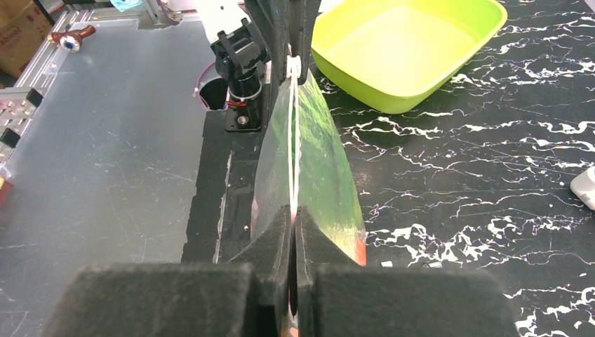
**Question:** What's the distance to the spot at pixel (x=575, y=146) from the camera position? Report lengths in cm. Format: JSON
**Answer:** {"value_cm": 51.2}

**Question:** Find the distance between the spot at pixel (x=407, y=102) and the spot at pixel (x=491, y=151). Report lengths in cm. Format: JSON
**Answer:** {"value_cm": 16.8}

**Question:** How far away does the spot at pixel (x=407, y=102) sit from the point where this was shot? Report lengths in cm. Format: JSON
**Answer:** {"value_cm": 52.1}

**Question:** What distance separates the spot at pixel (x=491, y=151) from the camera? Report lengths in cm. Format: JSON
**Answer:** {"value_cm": 51.9}

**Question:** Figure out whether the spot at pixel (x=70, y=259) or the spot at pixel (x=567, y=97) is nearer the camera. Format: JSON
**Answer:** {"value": "spot at pixel (x=70, y=259)"}

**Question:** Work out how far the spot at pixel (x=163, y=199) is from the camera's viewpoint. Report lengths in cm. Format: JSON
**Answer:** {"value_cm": 51.3}

